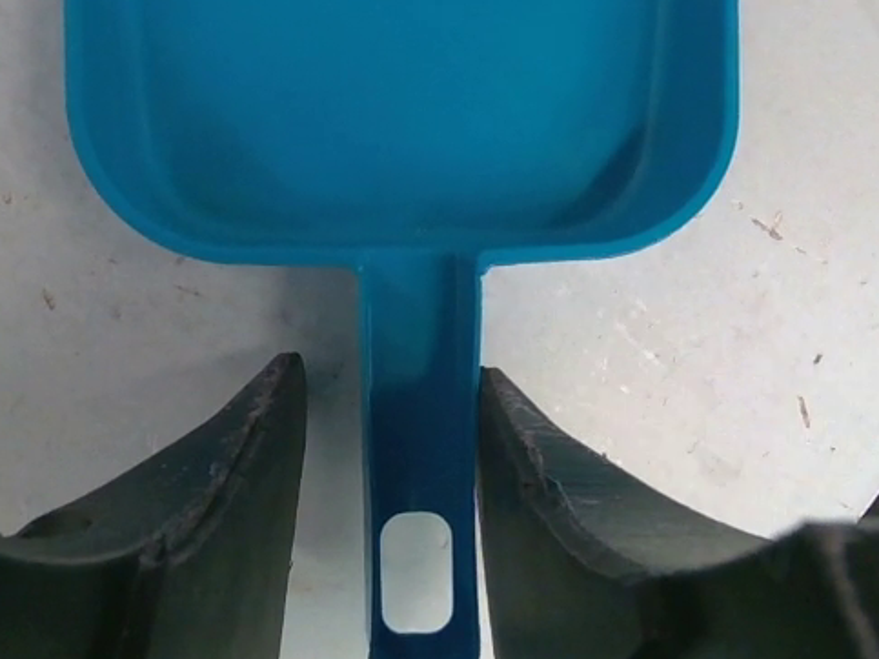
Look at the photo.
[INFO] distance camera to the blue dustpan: 15 cm
